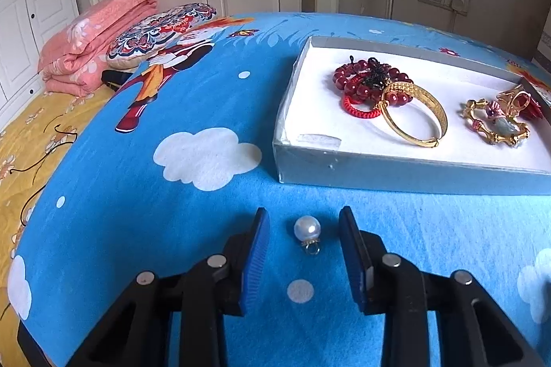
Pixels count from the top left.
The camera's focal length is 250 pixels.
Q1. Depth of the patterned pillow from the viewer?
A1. ~19.3 in

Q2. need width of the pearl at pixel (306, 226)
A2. ~0.5 in

